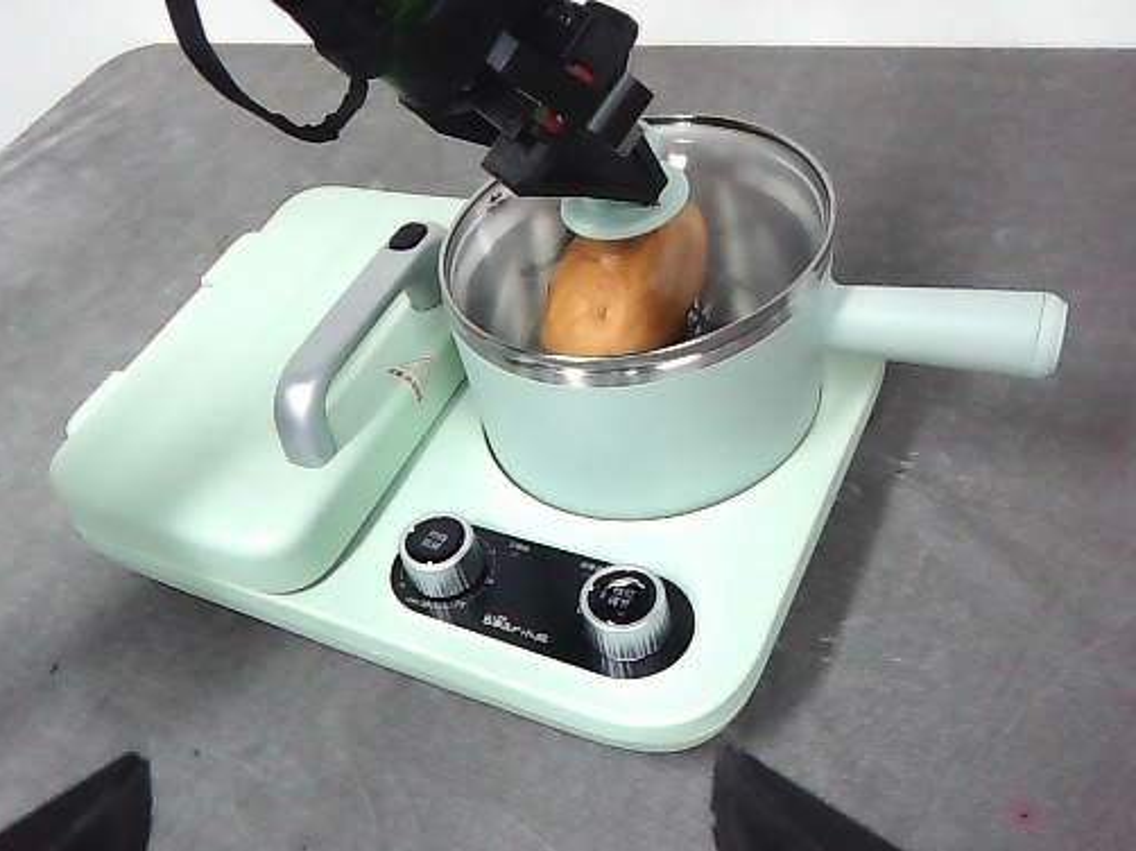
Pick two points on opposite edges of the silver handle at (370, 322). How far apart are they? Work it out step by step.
Physical size ≈ 13.0 cm
Opposite edges: (283, 449), (436, 227)
Size in the image = √((436 − 283)² + (449 − 227)²) = 270 px
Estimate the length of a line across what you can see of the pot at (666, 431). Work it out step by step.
Physical size ≈ 14.4 cm
Opposite edges: (678, 118), (801, 437)
Size in the image = √((801 − 678)² + (437 − 118)²) = 342 px
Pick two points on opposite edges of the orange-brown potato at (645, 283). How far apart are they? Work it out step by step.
Physical size ≈ 6.9 cm
Opposite edges: (543, 315), (703, 266)
Size in the image = √((703 − 543)² + (315 − 266)²) = 167 px
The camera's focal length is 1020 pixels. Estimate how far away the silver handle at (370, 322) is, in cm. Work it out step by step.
Depth = focal length × physical size / size in the image = 1020 × 13.0 / 270 = 49.1 cm
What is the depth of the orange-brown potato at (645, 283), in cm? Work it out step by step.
Depth = focal length × physical size / size in the image = 1020 × 6.9 / 167 = 42.1 cm
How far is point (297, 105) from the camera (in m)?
0.87
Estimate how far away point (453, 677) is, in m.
0.42
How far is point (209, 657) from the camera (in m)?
0.52
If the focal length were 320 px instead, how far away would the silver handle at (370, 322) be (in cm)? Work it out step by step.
Depth = focal length × physical size / size in the image = 320 × 13.0 / 270 = 15.4 cm
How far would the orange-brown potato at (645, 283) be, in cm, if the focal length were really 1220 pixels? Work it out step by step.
Depth = focal length × physical size / size in the image = 1220 × 6.9 / 167 = 50.4 cm
